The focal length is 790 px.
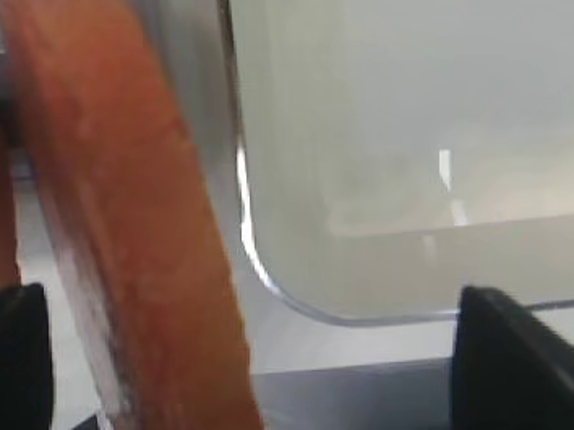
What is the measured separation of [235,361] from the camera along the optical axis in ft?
0.352

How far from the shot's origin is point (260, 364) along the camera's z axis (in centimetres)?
23.1

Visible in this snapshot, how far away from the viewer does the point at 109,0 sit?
114 mm

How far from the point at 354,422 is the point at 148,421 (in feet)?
1.443

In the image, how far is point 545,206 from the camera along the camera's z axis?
20.7 cm

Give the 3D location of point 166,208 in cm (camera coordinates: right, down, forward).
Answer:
(-1.6, -0.1, 10.2)

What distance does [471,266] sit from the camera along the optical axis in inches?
7.92

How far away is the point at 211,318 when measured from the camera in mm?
104

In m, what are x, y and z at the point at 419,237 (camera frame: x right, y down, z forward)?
(0.034, 0.006, 0.208)

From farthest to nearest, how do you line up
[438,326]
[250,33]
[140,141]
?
[438,326] → [250,33] → [140,141]

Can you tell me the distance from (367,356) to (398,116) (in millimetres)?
75

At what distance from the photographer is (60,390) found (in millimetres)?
232

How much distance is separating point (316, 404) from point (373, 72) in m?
0.373

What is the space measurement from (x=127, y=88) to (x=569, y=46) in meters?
0.121

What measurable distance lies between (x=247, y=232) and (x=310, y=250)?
0.083 feet

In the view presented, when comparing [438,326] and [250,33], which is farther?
[438,326]

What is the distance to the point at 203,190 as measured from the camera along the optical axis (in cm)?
10.5

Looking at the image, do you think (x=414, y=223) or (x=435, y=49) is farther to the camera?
(x=414, y=223)

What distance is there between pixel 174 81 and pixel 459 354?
0.096 metres

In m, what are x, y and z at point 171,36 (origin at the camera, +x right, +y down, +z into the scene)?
(-0.026, -0.041, 0.178)

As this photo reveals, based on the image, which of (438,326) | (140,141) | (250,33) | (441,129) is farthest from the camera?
(438,326)

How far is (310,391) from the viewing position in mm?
519

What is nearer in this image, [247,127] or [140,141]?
[140,141]
